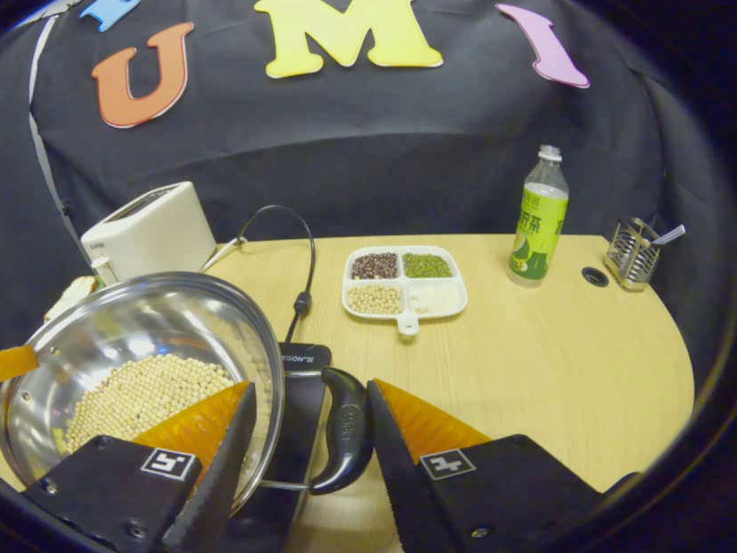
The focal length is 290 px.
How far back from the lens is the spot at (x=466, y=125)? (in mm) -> approximately 501 mm
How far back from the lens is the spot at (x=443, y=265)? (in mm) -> approximately 415 mm
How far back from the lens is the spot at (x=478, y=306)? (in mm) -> approximately 355 mm
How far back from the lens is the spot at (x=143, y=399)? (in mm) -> approximately 166 mm
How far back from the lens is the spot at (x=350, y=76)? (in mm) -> approximately 447 mm
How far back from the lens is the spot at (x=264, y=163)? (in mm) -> approximately 546 mm
